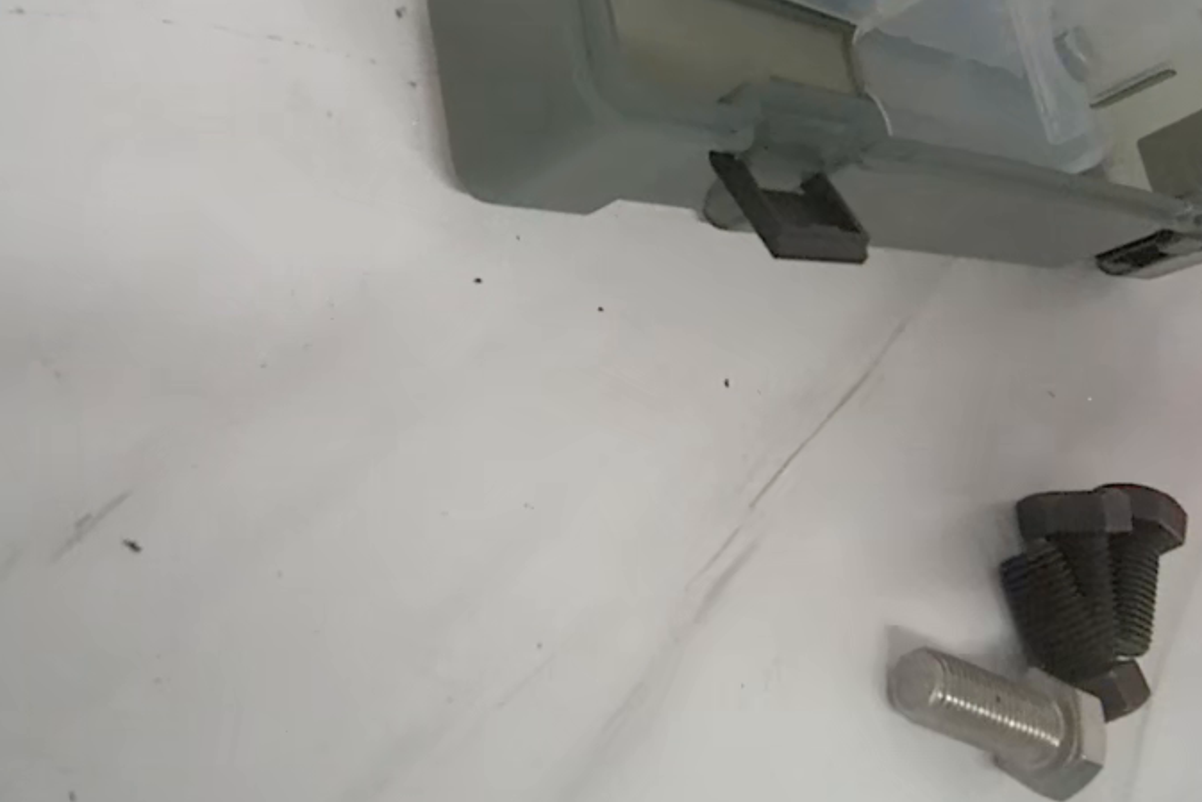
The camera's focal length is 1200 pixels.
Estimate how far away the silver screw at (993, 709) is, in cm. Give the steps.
Real size ~ 5.2 cm
Opposite edges: (896, 661), (1101, 763)
Apparent size = sqrt((1101 - 896)**2 + (763 - 661)**2) = 229 px
Depth = focal length * real size / apparent size = 1200 * 5.2 / 229 = 27.2 cm
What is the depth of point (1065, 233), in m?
0.318
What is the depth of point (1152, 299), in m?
0.418
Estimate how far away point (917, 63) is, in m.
0.314
